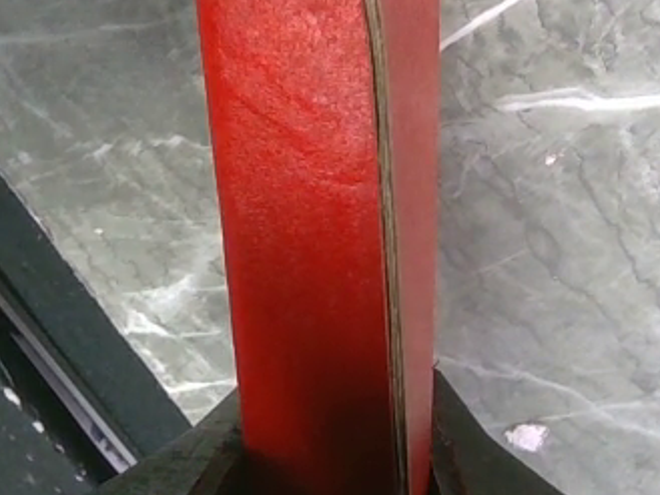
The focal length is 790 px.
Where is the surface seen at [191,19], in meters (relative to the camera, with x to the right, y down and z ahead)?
(-0.028, -0.046, 0.164)

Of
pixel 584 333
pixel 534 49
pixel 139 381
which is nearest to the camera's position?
pixel 534 49

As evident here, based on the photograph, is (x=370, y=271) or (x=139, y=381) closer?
(x=370, y=271)

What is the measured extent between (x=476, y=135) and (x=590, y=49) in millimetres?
28

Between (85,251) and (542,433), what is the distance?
117 mm

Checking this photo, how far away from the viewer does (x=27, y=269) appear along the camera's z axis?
191 mm

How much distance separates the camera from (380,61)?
0.08 metres

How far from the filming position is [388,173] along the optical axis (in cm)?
8.7

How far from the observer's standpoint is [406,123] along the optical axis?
0.300 feet

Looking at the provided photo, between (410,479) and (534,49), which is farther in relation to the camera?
(534,49)

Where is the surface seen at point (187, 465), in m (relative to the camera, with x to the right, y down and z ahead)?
(-0.017, 0.026, 0.094)

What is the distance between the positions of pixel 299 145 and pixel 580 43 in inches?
3.62

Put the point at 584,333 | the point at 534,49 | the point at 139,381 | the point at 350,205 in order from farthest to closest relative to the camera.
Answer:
the point at 139,381, the point at 584,333, the point at 534,49, the point at 350,205

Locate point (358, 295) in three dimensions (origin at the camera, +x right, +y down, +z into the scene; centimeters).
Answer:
(0.3, 0.6, 9.1)

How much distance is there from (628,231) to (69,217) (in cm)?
12.5

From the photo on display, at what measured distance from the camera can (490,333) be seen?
0.18m

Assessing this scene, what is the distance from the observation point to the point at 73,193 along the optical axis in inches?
7.13

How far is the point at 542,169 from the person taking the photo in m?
0.17

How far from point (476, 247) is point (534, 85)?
3.7 centimetres

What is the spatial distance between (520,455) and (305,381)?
11.3 centimetres

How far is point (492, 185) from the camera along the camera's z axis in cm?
16.8

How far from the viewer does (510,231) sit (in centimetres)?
17.2

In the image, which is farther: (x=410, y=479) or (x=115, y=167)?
(x=115, y=167)
